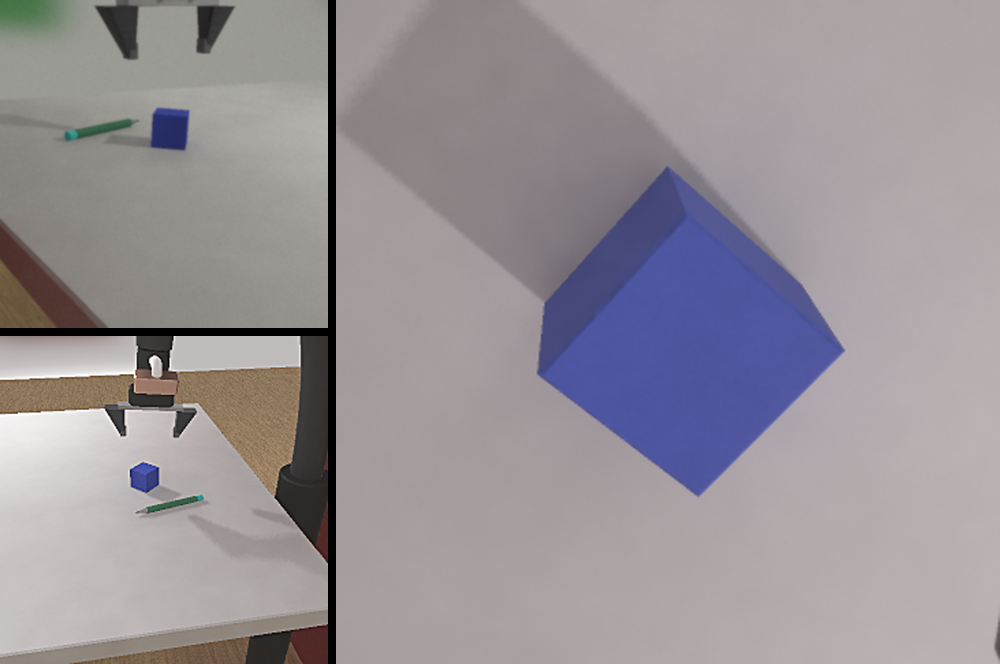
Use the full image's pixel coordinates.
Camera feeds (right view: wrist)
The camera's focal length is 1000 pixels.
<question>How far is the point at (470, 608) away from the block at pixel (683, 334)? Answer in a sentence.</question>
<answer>A string stretched from the point at (470, 608) to the block at pixel (683, 334) would measure 9 cm.</answer>
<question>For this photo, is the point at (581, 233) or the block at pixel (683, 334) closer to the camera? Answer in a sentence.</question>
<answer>The nearer to the camera, of the point at (581, 233) and the block at pixel (683, 334), is the block at pixel (683, 334).</answer>
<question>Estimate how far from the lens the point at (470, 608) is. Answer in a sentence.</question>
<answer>The point at (470, 608) lies at roughly 21 cm from the camera.</answer>
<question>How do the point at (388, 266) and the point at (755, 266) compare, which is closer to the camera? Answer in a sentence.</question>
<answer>For the point at (388, 266) versus the point at (755, 266), closer to the camera is the point at (755, 266).</answer>
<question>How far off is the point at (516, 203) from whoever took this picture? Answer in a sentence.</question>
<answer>The point at (516, 203) lies at roughly 18 cm from the camera.</answer>
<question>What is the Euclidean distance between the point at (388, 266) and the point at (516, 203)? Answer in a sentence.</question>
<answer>The vector from the point at (388, 266) to the point at (516, 203) has a length of 3 cm.</answer>
